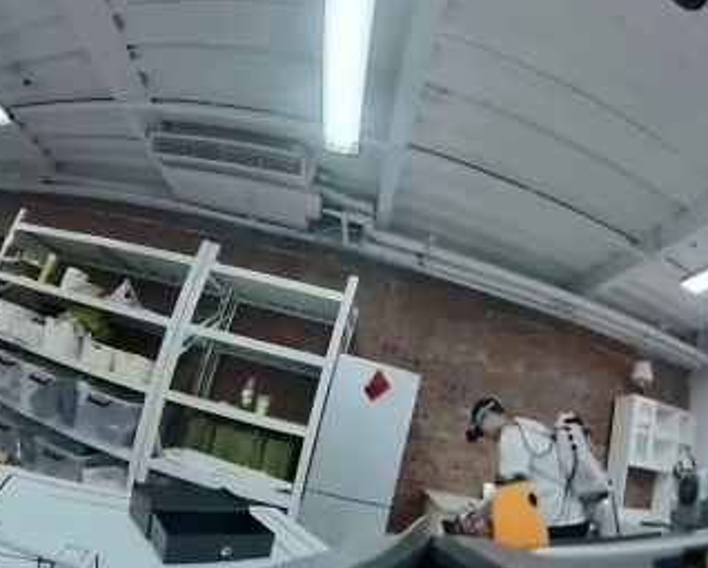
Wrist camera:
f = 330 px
> Tell me the distance from the viewpoint to the spot at (392, 431). Answer in centimeters.
184 centimeters
> Tell me the distance from the viewpoint to the spot at (181, 214). Answer in centimeters.
321 centimeters
> Tell me the distance from the viewpoint to the spot at (644, 279). Answer in centimeters.
238 centimeters
> Tell me the distance from the viewpoint to the spot at (706, 520). Answer in centimeters.
8 centimeters
> Tell me the distance from the viewpoint to the spot at (444, 241). Answer in centimeters.
305 centimeters
> Tell me the distance from the viewpoint to the spot at (464, 408). Answer in centimeters.
250 centimeters
> I'd like the distance from the camera to the spot at (664, 468). Answer in centimeters.
193 centimeters
